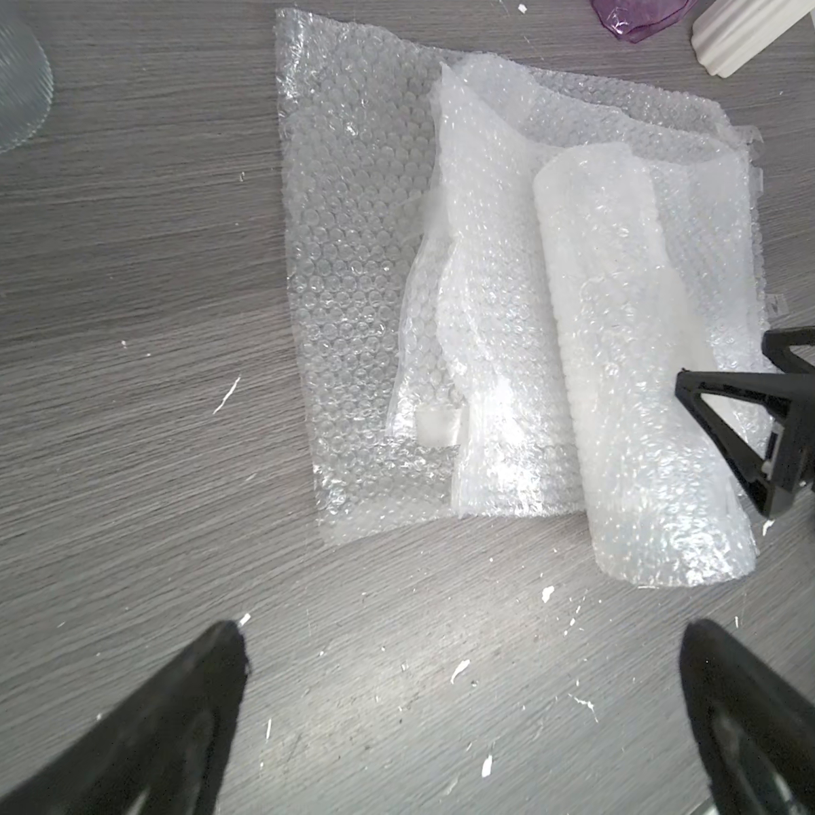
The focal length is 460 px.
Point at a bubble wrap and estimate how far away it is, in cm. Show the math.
Location: (667, 519)
Edges: (601, 145), (681, 584)
Size in the image = √((681 - 601)² + (584 - 145)²) = 446 px
Actual size ≈ 26.8 cm
Distance = focal length × actual size / size in the image = 460 × 26.8 / 446 = 27.6 cm
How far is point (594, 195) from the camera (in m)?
0.300
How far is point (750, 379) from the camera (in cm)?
21.3
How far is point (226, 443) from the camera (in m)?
0.257
